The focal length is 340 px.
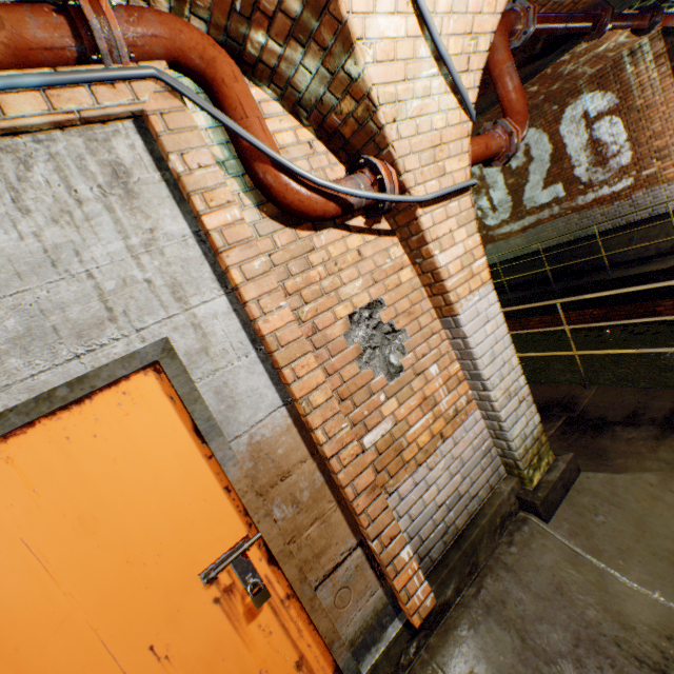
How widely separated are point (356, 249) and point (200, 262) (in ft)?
3.36

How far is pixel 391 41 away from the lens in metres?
1.75

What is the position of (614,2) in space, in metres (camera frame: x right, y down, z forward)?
(3.45, -4.16, 4.20)

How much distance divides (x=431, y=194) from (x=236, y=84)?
4.09 ft

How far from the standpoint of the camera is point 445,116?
86.5 inches

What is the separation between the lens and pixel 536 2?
4004 mm

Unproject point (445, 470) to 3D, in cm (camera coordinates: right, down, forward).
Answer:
(81, 99, 251)

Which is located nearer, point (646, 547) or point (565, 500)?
point (646, 547)

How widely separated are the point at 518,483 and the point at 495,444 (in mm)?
363

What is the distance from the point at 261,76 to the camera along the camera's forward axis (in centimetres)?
197

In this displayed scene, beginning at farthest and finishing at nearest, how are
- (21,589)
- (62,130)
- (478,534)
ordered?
(478,534), (62,130), (21,589)

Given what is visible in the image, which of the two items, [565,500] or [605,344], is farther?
[605,344]

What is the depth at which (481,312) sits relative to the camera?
254 cm

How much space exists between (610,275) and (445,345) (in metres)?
7.80

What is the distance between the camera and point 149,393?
1.55 m

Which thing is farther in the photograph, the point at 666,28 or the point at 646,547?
the point at 666,28

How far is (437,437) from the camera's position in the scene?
2.50 m

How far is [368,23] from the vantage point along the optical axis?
1.63 meters

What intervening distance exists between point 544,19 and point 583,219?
7892mm

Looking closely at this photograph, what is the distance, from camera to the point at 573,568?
7.72ft

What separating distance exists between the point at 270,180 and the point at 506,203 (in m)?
11.5

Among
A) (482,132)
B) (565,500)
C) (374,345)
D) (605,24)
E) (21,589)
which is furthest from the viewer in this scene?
(605,24)

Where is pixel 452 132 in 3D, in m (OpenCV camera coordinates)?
(0.78, -1.38, 2.27)
